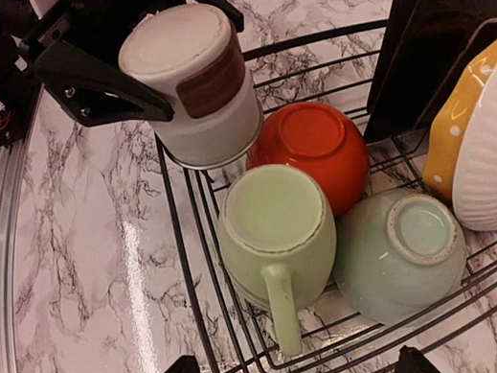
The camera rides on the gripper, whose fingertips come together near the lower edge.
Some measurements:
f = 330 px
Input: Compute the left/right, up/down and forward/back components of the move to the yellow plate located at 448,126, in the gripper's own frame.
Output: Right: 10.1 cm / up: 4.6 cm / forward: 13.6 cm
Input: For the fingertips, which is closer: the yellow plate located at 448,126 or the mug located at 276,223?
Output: The mug
